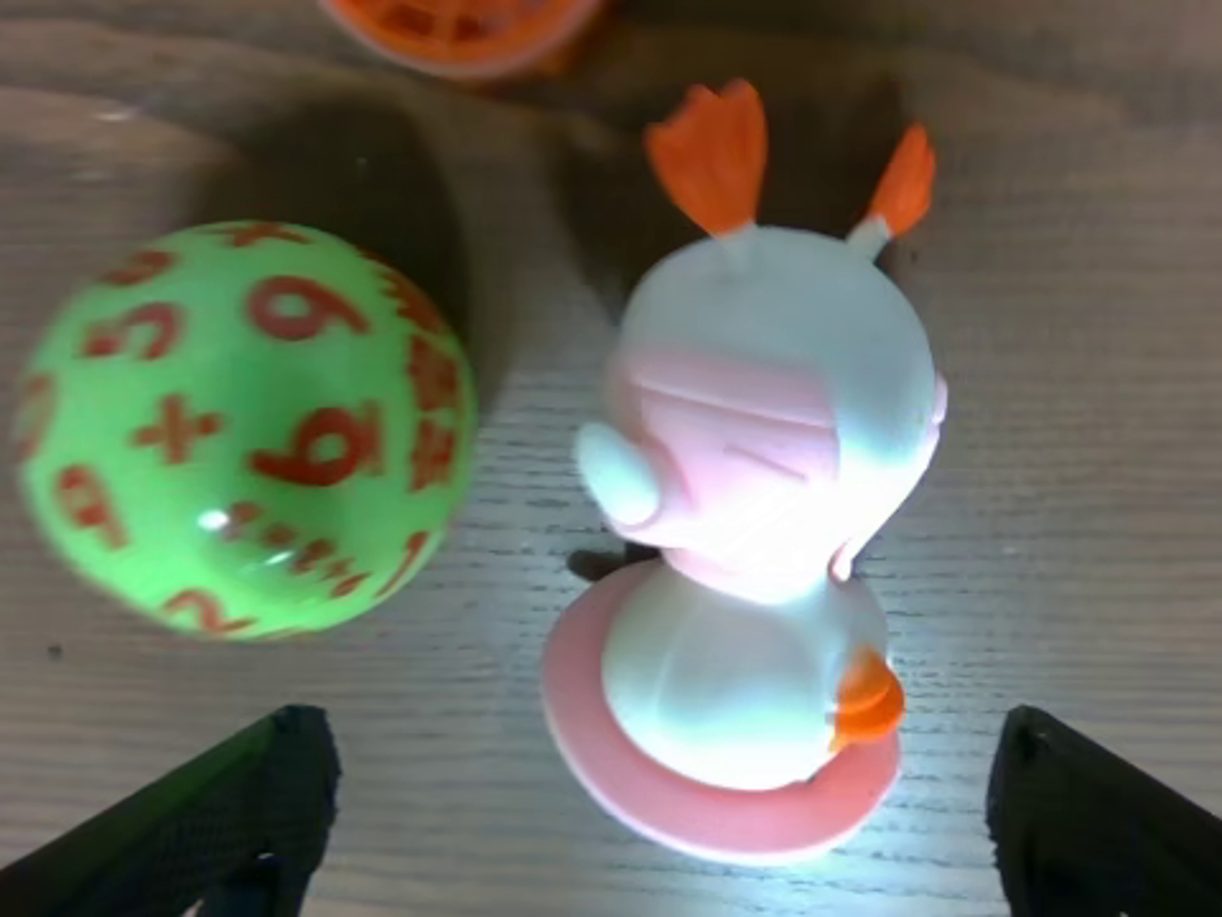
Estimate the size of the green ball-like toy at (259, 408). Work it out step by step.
True span ~ 5.9 cm
Edges: (135, 608), (359, 250)
Apparent span = sqrt((359 - 135)**2 + (608 - 250)**2) = 422 px
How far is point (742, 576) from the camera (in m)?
0.129
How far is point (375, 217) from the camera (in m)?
0.156
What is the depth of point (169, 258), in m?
0.110
